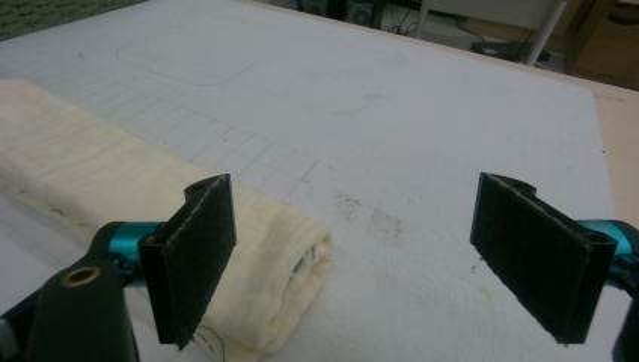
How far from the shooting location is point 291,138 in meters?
0.256

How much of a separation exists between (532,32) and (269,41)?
7.169 ft

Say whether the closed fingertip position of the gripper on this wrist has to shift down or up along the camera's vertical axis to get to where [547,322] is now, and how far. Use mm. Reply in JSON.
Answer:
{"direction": "down", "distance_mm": 23}

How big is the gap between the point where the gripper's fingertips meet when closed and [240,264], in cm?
7.2

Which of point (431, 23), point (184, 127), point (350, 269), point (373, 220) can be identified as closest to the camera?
point (350, 269)

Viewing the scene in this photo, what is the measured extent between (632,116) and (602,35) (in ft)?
6.193

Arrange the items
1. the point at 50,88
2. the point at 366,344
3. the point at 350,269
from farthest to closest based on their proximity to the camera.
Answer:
the point at 50,88 > the point at 350,269 > the point at 366,344

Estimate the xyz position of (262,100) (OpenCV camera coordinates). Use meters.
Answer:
(-0.050, -0.073, 0.294)

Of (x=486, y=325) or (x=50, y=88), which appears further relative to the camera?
(x=50, y=88)

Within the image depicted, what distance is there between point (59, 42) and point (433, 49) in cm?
43.0

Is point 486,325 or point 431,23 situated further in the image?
point 431,23

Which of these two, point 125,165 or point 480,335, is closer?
point 480,335

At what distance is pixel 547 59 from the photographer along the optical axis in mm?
1945

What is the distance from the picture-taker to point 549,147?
266 millimetres

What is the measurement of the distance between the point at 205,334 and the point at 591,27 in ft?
7.529

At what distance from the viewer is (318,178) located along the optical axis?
225 mm

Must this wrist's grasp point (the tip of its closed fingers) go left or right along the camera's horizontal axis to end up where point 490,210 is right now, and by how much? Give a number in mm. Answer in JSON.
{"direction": "right", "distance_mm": 42}

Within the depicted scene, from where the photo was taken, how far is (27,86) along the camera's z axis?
0.853 feet

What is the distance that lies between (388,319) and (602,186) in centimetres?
19.8

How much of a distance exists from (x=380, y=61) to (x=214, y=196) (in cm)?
32.4

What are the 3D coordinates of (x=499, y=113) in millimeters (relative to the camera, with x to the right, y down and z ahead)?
(166, -62, 299)

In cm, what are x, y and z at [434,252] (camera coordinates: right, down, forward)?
(6.7, 4.0, 18.7)

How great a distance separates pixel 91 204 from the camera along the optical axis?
173 millimetres

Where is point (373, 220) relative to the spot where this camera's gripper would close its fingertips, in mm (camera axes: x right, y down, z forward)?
(25, 16, 89)

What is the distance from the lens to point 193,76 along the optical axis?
12.64 inches

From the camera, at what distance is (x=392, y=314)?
16.0 cm

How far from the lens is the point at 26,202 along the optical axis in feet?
0.646
